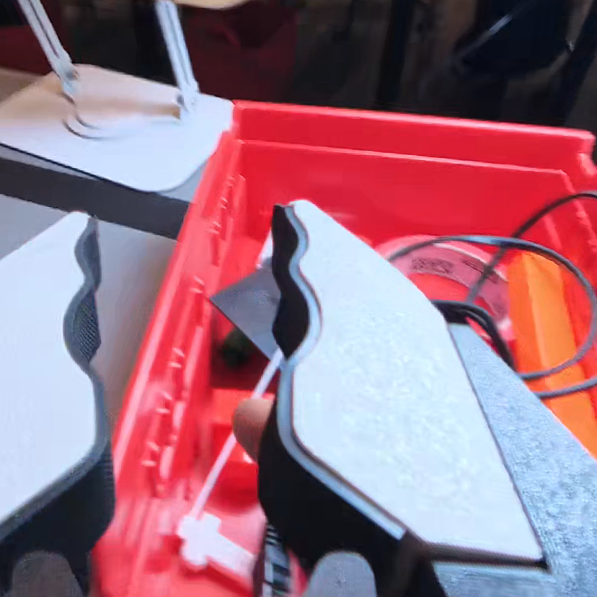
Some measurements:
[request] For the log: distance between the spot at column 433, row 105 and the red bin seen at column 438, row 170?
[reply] ~1845 mm
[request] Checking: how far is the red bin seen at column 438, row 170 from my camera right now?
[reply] ~385 mm
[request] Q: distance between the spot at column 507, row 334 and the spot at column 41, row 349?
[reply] ~314 mm
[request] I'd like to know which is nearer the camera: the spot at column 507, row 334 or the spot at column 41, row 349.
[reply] The spot at column 41, row 349
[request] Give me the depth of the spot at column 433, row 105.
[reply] ~2090 mm
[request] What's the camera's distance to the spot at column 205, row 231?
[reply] ~298 mm
